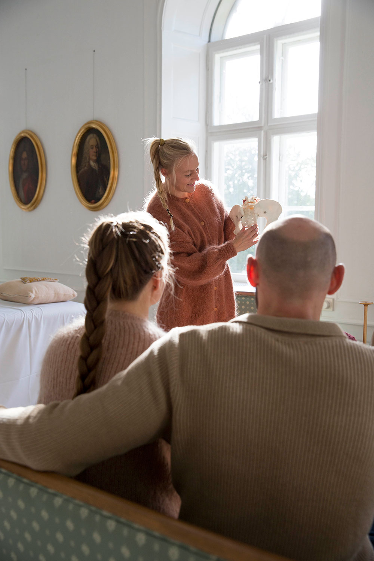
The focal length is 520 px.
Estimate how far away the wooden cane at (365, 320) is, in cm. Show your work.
Opposite edges: (371, 302), (363, 343)
Actual size ~ 29.9 cm
Size in the image = sqrt((371 - 363)**2 + (343 - 302)**2) = 42 px
Distance = focal length * actual size / size in the image = 520 * 29.9 / 42 = 370.2 cm
